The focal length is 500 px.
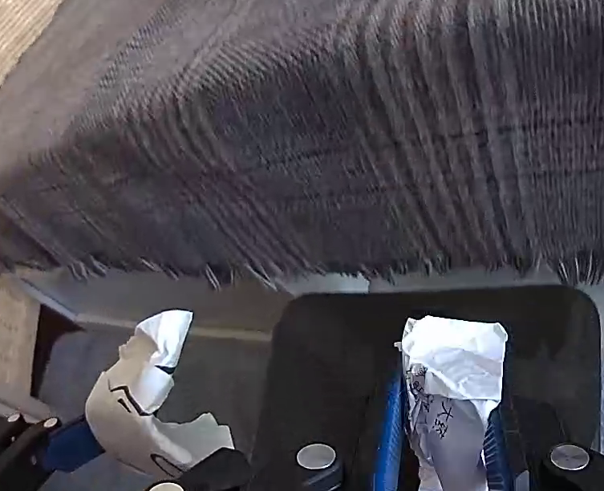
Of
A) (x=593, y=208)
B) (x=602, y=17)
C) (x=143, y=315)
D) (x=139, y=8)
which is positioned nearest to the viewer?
(x=602, y=17)

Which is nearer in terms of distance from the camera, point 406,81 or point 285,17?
point 406,81

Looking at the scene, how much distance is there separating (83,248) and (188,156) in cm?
20.5

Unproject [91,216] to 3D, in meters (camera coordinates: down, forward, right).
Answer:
(-0.019, 0.321, -0.148)

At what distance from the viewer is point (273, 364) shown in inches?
11.80

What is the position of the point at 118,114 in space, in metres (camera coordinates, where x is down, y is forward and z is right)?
(-0.062, 0.226, -0.093)

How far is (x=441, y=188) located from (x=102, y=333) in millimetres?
747

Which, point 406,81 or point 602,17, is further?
point 406,81

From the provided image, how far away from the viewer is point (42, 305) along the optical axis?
838mm

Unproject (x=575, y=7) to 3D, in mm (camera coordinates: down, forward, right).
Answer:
(-69, 112, 73)

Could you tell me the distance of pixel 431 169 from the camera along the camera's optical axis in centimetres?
18.8

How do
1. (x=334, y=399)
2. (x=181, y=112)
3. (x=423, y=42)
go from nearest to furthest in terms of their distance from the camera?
1. (x=423, y=42)
2. (x=181, y=112)
3. (x=334, y=399)

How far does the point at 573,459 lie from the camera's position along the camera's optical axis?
0.066 meters

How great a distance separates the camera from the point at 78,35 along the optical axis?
0.430 meters

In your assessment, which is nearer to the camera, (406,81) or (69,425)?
(406,81)

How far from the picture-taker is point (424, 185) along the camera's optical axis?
0.652ft

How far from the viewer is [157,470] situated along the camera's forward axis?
0.157 metres

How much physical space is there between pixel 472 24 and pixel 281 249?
0.179 m

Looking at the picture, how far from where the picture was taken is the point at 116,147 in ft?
0.783

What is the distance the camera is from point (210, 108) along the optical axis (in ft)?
0.637

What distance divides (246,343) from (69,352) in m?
0.438

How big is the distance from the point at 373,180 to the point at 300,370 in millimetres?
134

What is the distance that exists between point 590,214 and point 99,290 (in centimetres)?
74.5
